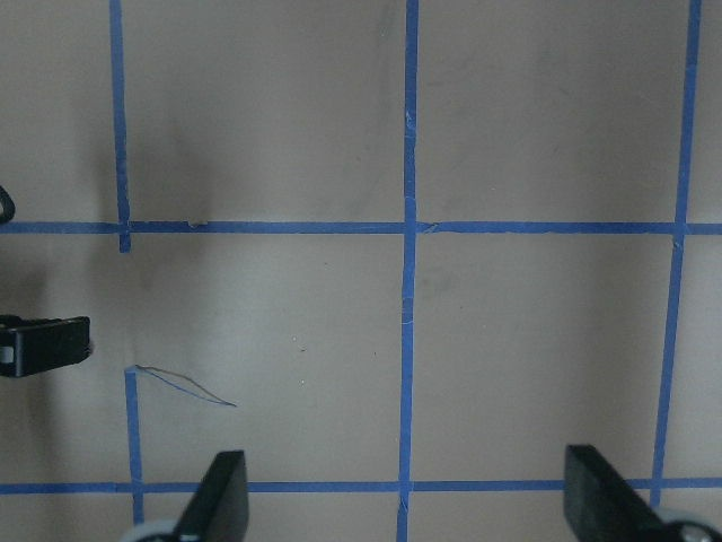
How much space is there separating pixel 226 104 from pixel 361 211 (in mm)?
144

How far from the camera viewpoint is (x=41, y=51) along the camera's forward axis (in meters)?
0.430

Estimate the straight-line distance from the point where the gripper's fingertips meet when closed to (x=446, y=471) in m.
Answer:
0.357

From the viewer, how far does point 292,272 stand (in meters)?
0.459

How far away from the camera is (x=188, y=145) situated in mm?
443

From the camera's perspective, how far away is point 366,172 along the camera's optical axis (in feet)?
1.473

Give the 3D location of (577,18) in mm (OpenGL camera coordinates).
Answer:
(178, 210, -436)

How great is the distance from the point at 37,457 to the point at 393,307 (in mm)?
353

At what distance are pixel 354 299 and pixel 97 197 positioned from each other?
0.237 meters

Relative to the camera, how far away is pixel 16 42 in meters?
0.428

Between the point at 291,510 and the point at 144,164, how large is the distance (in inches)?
13.32

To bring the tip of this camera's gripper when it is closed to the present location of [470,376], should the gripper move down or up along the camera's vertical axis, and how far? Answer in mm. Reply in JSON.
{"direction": "down", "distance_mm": 38}

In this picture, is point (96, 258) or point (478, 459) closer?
point (96, 258)

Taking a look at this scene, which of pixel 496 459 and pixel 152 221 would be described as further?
pixel 496 459

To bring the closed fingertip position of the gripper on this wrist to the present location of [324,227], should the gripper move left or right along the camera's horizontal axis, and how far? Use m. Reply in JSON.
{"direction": "left", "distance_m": 0.046}

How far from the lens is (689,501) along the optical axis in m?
0.497

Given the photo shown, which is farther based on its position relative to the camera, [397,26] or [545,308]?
[545,308]

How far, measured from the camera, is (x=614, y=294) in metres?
0.468

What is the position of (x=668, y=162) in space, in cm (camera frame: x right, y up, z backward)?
(26.4, 9.4, -45.3)

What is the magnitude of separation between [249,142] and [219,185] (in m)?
0.045

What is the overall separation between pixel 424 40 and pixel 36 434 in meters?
0.488

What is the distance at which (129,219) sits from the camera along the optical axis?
450 mm

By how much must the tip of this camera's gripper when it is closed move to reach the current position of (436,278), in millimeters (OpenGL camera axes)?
(52, 51, -302)

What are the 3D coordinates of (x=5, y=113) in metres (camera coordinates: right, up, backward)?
(-0.301, 0.132, -0.437)

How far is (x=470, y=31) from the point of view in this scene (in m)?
0.435
